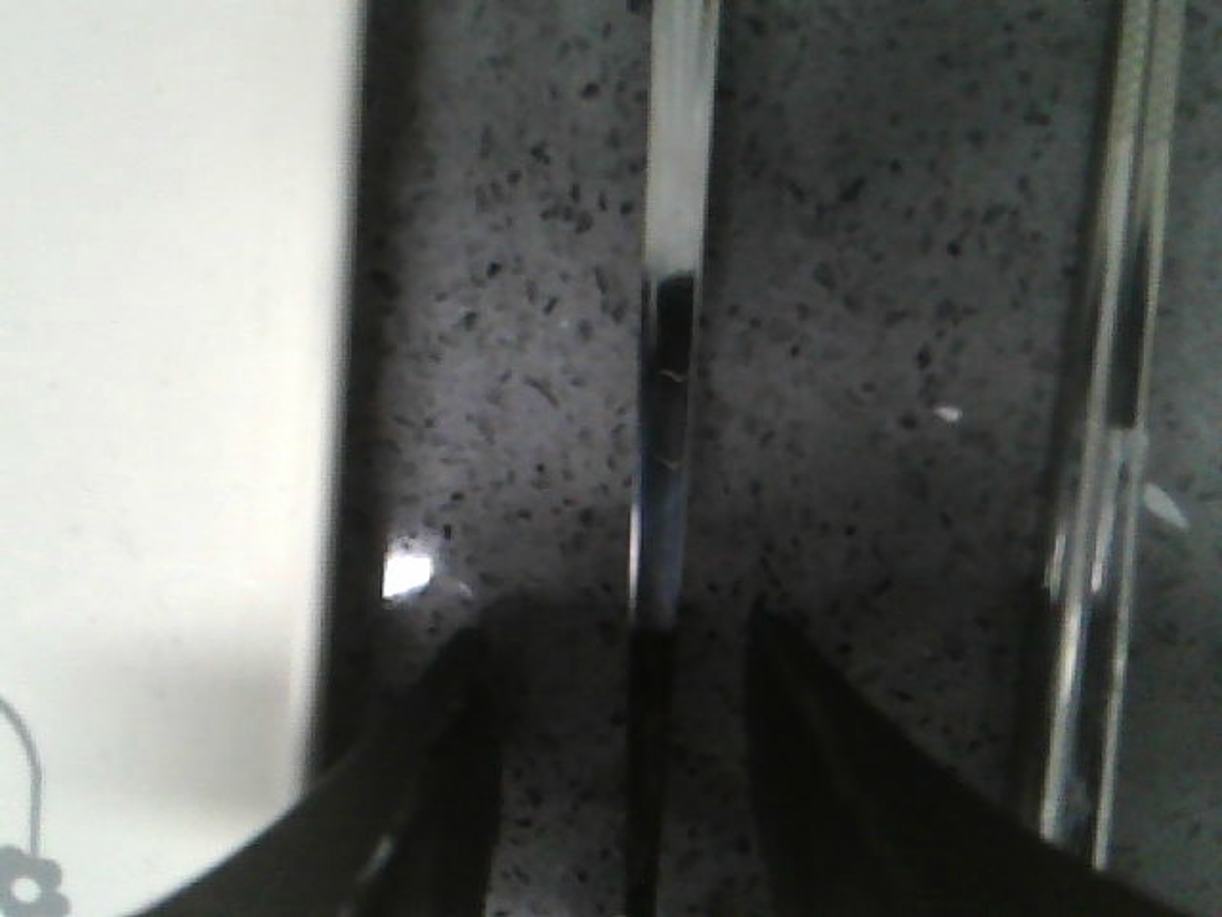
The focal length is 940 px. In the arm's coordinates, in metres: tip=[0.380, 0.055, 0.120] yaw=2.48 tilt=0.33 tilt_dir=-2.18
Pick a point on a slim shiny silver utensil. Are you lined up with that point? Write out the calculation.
Slim shiny silver utensil: at (1093, 553)
Where the gripper would land: (630, 676)
Error right in the picture: about 0.061 m
Error up in the picture: about 0.015 m
Picture right, in the arm's axes = (cos(yaw), sin(yaw)) = (cos(2.48), sin(2.48)) = (-0.789, 0.614)
Picture up, in the arm's axes = (-sin(yaw), cos(yaw)) = (-0.614, -0.789)
Move = error right * picture right + error up * picture up = 0.061 * (-0.789, 0.614) + 0.015 * (-0.614, -0.789) = (-0.057, 0.026) m
New position = tip + move = (0.380, 0.055) + (-0.057, 0.026) = (0.323, 0.081) m
Length of the move = sqrt((-0.057)^2 + 0.026^2) = 0.063 m
Lined up (within 0.02 m)? 0.063 >= 0.02, so no
